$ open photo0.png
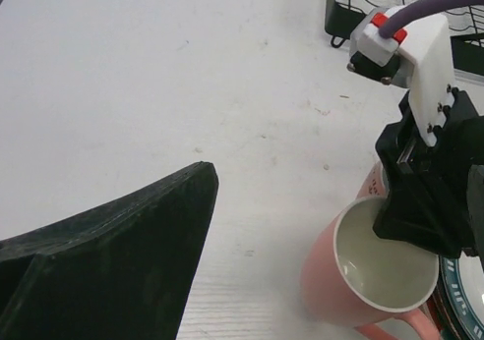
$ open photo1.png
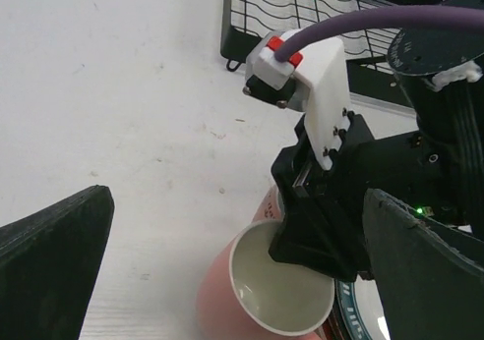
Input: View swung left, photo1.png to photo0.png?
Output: yes
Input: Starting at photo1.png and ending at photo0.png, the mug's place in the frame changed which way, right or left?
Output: right
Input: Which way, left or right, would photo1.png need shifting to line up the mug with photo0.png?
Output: right
